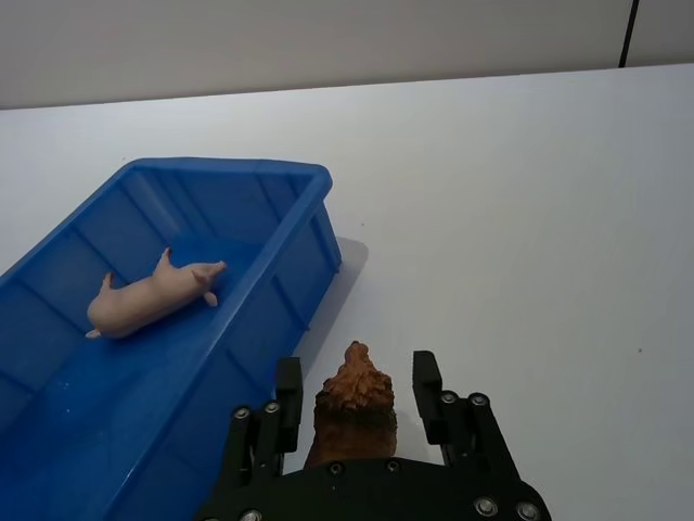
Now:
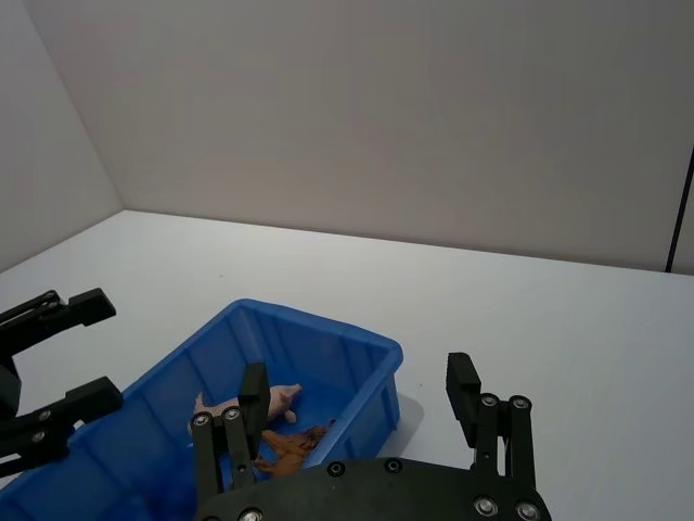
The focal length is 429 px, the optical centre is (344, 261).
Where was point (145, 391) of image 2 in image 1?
[27, 279]
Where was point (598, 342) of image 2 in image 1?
[551, 148]
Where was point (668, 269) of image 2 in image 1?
[622, 64]
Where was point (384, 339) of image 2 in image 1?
[306, 165]
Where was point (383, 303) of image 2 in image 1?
[313, 153]
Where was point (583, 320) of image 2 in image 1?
[534, 130]
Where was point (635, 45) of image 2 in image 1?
out of view
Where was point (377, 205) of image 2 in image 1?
[294, 47]
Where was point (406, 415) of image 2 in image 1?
[348, 257]
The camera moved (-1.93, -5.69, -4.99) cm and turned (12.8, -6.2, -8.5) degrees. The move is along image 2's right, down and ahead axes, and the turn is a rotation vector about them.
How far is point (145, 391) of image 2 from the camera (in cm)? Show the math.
Same point in image 1: (27, 279)
Lens distortion: small
With the camera's turn undone = (27, 279) rotated by (-12.8, 6.2, 8.5) degrees = (82, 330)
Disparity in x = 82 − 145 = -63 px
Pixels from centre = 82 − 344 = -262 px
Depth = (focal length × move right − pixels from centre × move ahead) ÷ disparity = (429 × (-1.93) − (-262) × (-4.99)) ÷ (-63) = (-827.97 − 1307.38) ÷ (-63) = -2135.35 ÷ (-63) = 33.9 cm
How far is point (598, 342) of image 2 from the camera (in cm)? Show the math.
Same point in image 1: (551, 148)
Lens distortion: small
With the camera's turn undone = (551, 148) rotated by (-12.8, 6.2, 8.5) degrees = (613, 278)
Disparity in y = 278 − 342 = -64 px
Pixels from centre = 278 − 261 = 17 px
Depth = (focal length × move down − pixels from centre × move ahead) ÷ disparity = (429 × (-5.69) − 17 × (-4.99)) ÷ (-64) = (-2441.01 − (-84.83)) ÷ (-64) = -2356.18 ÷ (-64) = 36.8 cm
